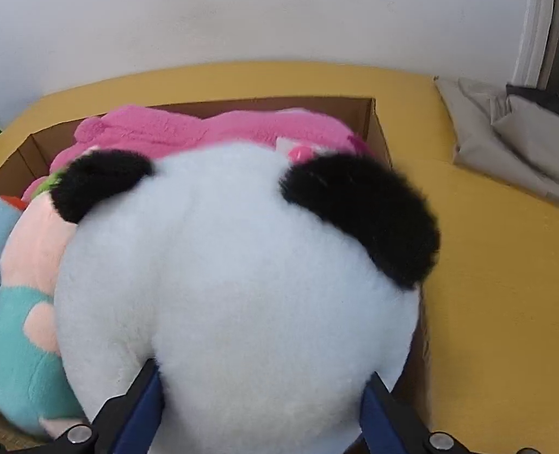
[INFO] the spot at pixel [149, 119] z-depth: 26 cm
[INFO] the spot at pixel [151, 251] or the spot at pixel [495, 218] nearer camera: the spot at pixel [151, 251]
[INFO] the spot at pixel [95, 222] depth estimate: 10 cm
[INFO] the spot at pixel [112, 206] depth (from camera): 10 cm
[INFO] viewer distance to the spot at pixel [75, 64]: 74 cm
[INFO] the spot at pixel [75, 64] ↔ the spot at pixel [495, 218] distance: 102 cm
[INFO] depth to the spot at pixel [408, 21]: 59 cm
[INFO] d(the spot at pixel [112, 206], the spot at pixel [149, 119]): 19 cm
